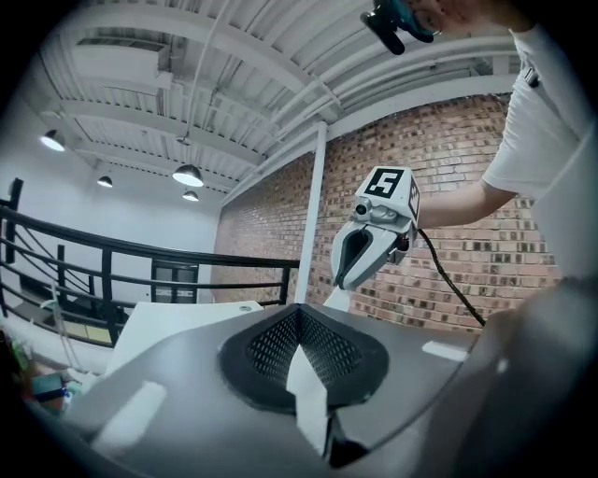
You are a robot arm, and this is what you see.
Query: Which is closest to the camera between point (x=220, y=173) and point (x=271, y=270)?
Result: Point (x=271, y=270).
Query: In three-dimensional space, how far apart are point (x=271, y=270) and point (x=292, y=192)? Answer in centimeters. Round it.
Result: Around 108 centimetres.
Query: Tell me the distance from the viewpoint to point (x=267, y=112). Answer in centimeters. Round it.
Result: Around 159 centimetres.
